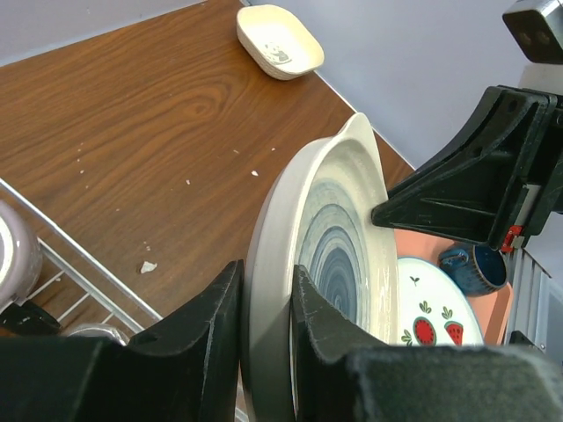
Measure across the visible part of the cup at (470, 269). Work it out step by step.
Actual span ≈ 9.6 cm
Edges: (442, 269), (506, 269)
Span in pixels = 506 - 442 = 64 px
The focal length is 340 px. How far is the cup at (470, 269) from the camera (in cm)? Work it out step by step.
Depth = focal length · actual span / span in pixels = 340 · 9.6 / 64 = 51.0 cm
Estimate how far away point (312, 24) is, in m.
0.640
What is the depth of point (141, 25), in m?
0.482
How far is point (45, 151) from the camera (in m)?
0.349
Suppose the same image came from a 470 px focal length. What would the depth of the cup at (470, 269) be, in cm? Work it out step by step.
Depth = focal length · actual span / span in pixels = 470 · 9.6 / 64 = 70.5 cm
